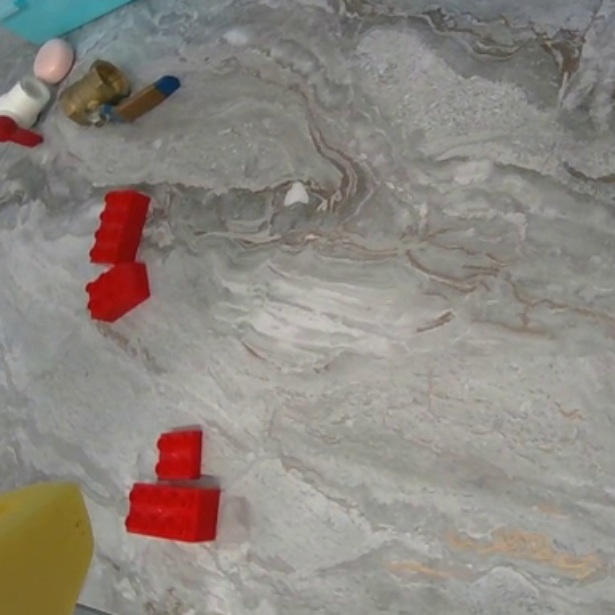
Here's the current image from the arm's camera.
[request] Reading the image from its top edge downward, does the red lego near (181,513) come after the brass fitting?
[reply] yes
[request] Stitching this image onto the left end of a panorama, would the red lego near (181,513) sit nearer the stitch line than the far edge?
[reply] no
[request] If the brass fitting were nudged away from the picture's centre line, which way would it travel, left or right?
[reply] left
